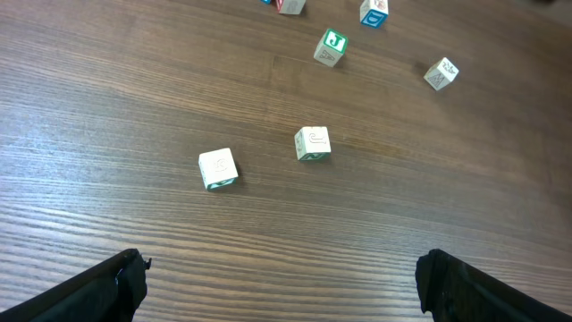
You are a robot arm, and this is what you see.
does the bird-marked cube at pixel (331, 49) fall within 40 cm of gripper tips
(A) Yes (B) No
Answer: A
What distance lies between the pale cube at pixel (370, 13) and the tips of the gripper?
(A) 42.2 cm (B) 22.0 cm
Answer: A
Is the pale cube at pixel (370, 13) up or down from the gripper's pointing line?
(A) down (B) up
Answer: B
